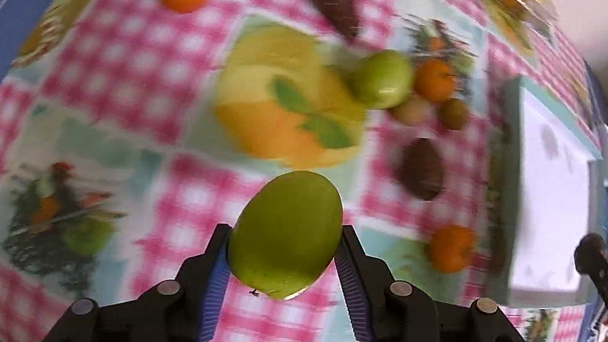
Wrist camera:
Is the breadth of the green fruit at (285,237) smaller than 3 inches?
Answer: Yes
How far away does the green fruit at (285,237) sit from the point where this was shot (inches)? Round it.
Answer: 4 inches
